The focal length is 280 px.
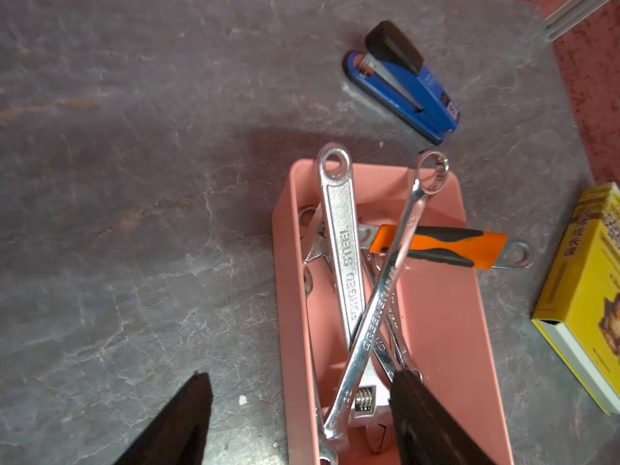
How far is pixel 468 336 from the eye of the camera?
0.24m

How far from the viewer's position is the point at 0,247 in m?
0.18

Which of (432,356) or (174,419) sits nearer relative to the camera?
(174,419)

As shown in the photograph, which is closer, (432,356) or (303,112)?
(432,356)

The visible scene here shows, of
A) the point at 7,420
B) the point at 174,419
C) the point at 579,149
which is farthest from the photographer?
the point at 579,149

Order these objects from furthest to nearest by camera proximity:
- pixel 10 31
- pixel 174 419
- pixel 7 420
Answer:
pixel 10 31 > pixel 7 420 > pixel 174 419

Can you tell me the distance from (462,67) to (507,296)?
0.32m

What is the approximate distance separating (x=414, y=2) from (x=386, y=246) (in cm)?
38.0

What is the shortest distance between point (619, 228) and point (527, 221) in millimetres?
150

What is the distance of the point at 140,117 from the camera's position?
23.3 cm

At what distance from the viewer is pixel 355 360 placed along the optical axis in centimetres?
22.0

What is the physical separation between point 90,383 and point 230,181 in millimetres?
175

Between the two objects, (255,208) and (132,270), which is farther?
(255,208)

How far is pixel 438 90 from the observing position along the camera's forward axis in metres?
0.32

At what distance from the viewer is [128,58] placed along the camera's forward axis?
23.8 cm

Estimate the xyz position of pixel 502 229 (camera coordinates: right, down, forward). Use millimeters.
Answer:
(262, -5, 388)

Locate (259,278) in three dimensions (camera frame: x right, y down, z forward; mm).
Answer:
(-45, 38, 248)

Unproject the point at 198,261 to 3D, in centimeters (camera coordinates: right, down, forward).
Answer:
(-9.4, 2.3, 23.1)

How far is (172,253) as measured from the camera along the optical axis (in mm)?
224

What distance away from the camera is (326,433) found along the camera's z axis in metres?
0.21

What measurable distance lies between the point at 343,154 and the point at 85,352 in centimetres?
22.3

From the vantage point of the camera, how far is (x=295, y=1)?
0.32m

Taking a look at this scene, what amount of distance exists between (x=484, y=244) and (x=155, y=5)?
35.6cm
